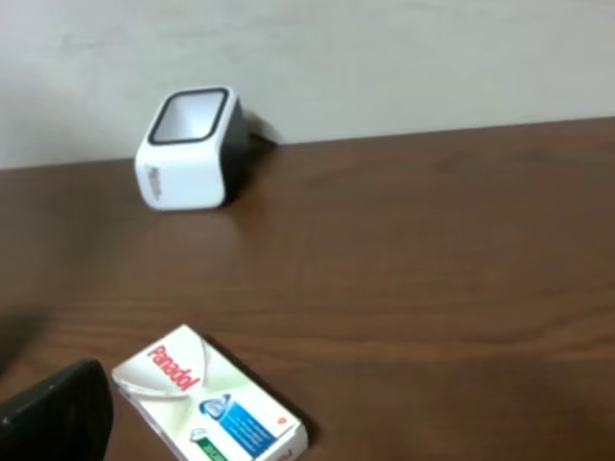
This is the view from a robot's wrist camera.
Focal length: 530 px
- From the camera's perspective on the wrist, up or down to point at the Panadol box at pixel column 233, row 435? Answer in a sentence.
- That's a move down.
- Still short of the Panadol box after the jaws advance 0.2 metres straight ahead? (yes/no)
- no
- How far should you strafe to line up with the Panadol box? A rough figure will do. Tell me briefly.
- Looks like 0.07 metres left.
